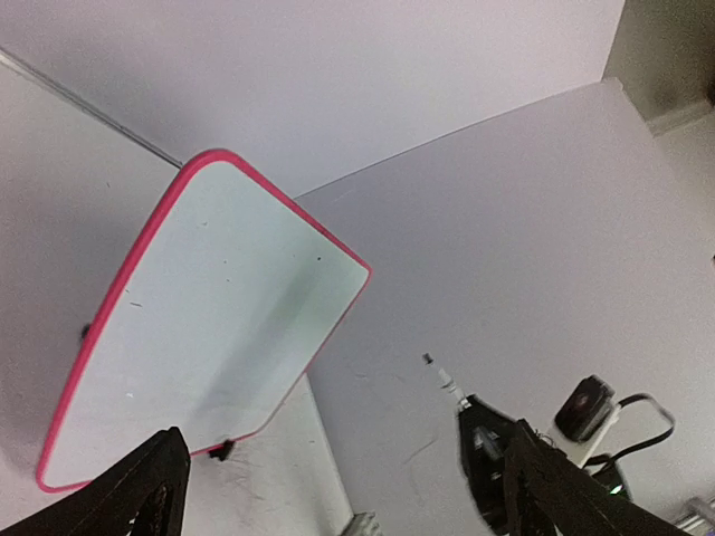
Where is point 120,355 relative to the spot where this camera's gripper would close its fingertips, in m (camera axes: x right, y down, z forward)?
(-0.138, 0.005, 0.103)

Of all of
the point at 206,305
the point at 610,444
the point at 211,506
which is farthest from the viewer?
the point at 610,444

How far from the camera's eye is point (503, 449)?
25.3cm

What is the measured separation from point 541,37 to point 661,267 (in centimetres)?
54.2

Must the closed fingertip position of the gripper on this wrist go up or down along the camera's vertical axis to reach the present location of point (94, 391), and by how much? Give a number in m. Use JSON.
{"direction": "down", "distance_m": 0.029}

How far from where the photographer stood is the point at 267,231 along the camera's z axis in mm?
255

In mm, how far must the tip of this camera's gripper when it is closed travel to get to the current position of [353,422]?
731

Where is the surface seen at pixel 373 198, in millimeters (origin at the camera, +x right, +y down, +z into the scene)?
(59, -144, 859)

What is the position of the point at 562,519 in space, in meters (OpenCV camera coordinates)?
(0.050, 0.060, 0.064)

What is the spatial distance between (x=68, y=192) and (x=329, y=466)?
66.3 centimetres

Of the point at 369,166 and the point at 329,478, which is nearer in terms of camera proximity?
the point at 329,478

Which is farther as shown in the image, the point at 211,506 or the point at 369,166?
the point at 369,166

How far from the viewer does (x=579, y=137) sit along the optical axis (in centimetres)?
74.2

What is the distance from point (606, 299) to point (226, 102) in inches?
31.76

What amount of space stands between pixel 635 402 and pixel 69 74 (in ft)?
3.695

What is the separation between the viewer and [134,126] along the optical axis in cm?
50.9

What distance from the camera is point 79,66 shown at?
1.202 feet

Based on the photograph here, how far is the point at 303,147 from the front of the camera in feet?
2.405

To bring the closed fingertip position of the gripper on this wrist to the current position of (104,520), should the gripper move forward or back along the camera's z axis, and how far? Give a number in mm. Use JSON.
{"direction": "back", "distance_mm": 40}

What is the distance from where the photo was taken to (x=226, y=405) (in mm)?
360

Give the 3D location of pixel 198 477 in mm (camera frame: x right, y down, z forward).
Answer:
(-174, 252, 371)

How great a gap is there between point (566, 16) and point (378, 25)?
38.9cm

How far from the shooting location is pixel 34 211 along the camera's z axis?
0.950ft

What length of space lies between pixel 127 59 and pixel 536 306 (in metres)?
0.824

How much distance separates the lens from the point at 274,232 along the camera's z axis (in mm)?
263

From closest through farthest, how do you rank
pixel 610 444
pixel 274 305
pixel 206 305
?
pixel 206 305
pixel 274 305
pixel 610 444

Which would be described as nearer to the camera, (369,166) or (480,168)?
(480,168)
